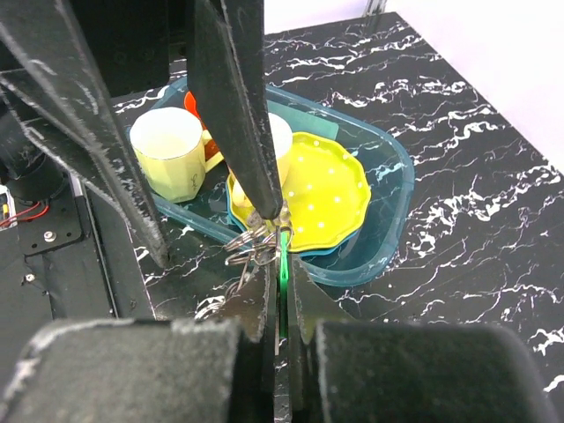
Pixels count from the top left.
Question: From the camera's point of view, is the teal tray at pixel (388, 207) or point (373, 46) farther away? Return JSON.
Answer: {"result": "point (373, 46)"}

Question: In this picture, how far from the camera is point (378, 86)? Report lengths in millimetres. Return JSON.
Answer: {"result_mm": 669}

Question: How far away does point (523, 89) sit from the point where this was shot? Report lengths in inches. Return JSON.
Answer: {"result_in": 24.5}

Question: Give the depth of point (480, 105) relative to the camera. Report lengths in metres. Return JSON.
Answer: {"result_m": 0.676}

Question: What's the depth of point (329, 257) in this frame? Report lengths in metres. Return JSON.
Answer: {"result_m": 0.467}

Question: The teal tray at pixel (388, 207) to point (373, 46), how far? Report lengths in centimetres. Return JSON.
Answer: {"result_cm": 44.4}

